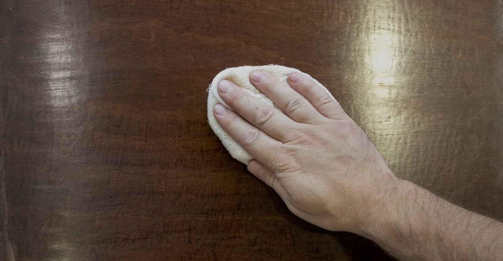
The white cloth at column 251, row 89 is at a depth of 33.1cm.
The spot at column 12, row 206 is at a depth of 32.9cm.
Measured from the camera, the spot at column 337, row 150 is 31.8cm away.
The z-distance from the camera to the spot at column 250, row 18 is 35.2cm.
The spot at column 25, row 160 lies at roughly 33.1cm from the camera.
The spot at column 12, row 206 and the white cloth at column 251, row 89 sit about 25.5cm from each other.
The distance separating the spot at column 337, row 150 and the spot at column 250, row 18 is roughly 16.0cm.
